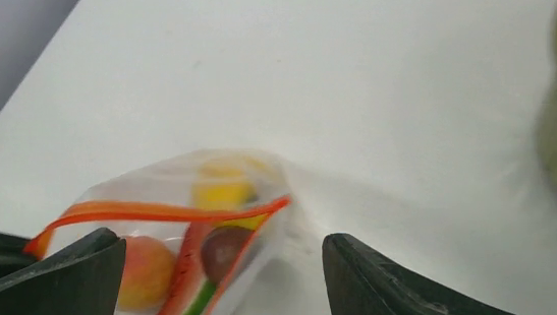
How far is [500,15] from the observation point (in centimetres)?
46.4

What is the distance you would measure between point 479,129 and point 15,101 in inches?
23.73

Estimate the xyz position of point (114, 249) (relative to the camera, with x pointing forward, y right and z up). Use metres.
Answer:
(0.132, -0.052, -0.029)

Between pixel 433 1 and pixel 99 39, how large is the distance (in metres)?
0.433

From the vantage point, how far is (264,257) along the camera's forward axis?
1.368 ft

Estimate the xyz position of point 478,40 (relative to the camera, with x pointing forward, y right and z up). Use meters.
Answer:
(0.460, 0.193, 0.114)

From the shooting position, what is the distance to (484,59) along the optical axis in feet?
1.478

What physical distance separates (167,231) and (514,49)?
1.241 ft

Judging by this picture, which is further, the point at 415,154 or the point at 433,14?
the point at 433,14

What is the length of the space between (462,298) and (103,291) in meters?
0.092

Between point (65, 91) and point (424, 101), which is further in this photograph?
point (65, 91)

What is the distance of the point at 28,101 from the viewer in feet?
1.985

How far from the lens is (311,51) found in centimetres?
50.8

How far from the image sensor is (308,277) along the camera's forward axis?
1.352 feet

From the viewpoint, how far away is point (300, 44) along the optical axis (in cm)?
51.4

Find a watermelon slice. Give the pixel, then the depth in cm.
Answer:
[192,261], 39.7 cm

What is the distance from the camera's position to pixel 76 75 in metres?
0.596

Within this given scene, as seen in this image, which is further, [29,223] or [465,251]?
[29,223]
